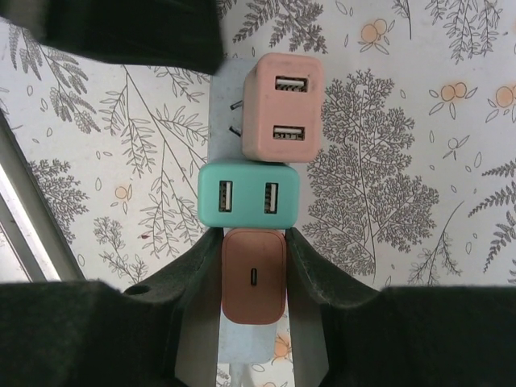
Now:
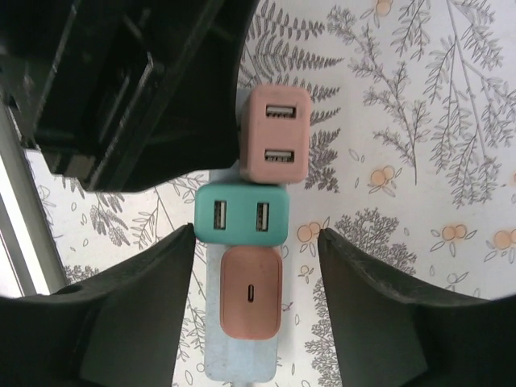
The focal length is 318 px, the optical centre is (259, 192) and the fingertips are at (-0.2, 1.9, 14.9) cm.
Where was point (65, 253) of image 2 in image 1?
[28, 146]
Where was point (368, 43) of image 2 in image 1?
out of view
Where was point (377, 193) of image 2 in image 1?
[369, 51]
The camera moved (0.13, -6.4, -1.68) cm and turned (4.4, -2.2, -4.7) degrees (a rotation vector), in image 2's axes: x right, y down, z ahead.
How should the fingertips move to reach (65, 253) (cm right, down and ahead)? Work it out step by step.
Match in image 1: (28, 146)
Lens distortion: small
With the camera's turn undone = (28, 146) rotated by (-4.4, 2.2, 4.7) degrees = (52, 154)
Parallax in y = 154 − 253 = -99 px
Pixels from centre = 154 − 192 = -38 px
Depth = (focal length × move down − pixels from centre × move ahead) / parallax = (318 × (-6.4) − (-38) × (-1.68)) / (-99) = (-2035.2 − 63.84) / (-99) = -2099.04 / (-99) = 21.2 cm
Right of the camera ≈ -13.1 cm
Down from the camera ≈ 4.1 cm
From the fingertips = (right, down, depth) − fingertips = (-13.1, 4.1, 21.2) − (-0.2, 1.9, 14.9) = (-12.9, 2.2, 6.3) cm
Is that point where the fingertips would close? no
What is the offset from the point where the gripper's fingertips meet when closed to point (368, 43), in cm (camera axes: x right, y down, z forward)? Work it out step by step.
Match in image 1: out of view, so can't triangulate
Depth ≈ 19.7 cm
Right of the camera = (x − centre x) × depth / focal length = (368 − 259) × 19.7 / 318 = 6.8 cm
Down from the camera = (y − centre y) × depth / focal length = (43 − 192) × 19.7 / 318 = -9.2 cm
From the fingertips = (right, down, depth) − fingertips = (6.8, -9.2, 19.7) − (-0.2, 1.9, 14.9) = (7.0, -11.1, 4.8) cm
Is that point where the fingertips would close? no
